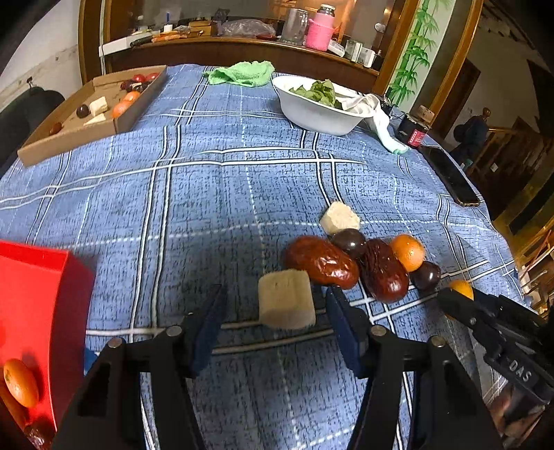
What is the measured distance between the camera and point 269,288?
10.4cm

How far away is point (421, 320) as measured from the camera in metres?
0.132

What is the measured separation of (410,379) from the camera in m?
0.103

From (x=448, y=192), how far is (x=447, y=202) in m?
0.109

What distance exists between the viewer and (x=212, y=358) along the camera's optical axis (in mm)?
99

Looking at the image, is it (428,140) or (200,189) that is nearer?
(200,189)

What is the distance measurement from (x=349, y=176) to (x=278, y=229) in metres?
0.102

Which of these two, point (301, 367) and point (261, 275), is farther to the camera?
point (261, 275)

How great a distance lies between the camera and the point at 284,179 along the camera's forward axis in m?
0.192

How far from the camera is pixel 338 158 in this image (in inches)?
7.96

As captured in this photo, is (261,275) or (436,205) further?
(436,205)

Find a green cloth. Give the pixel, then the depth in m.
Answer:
[242, 74], 0.337 m

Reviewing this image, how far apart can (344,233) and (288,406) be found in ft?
0.382

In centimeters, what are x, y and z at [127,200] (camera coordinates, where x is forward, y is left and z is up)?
(14.7, 12.6, 2.8)

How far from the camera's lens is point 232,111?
265 millimetres

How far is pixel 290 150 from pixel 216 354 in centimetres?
19.1

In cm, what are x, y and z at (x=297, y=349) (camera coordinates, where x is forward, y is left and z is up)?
(11.2, -1.2, -6.9)

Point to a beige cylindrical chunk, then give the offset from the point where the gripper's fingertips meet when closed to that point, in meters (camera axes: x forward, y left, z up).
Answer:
(286, 301), offset (-0.031, -0.005, 0.002)

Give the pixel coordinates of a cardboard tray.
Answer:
(69, 135)

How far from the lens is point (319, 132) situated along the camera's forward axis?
251 mm

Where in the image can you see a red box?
[52, 277]
